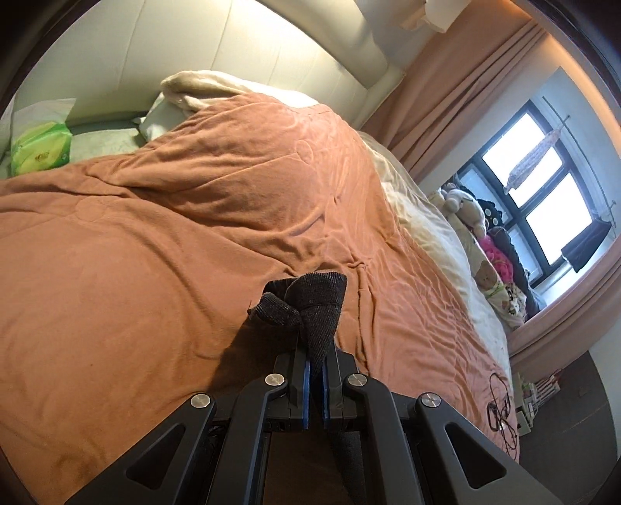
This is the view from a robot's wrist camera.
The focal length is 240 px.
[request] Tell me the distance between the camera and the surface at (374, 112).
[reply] About 118.1 centimetres
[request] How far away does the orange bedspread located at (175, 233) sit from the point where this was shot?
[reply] About 28.0 centimetres
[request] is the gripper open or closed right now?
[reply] closed on some dark fabric
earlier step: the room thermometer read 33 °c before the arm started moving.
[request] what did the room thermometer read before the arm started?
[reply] it read 33 °c.
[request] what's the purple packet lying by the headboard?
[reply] the packet by the headboard is actually green and white, not purple.
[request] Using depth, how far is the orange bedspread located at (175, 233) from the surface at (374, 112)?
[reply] About 137.9 centimetres
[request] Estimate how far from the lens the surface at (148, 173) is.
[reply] About 27.1 centimetres
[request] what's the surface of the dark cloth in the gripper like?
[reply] ribbed, knit-looking
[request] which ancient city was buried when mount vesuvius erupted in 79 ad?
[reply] pompeii was buried by the eruption, along with nearby herculaneum.
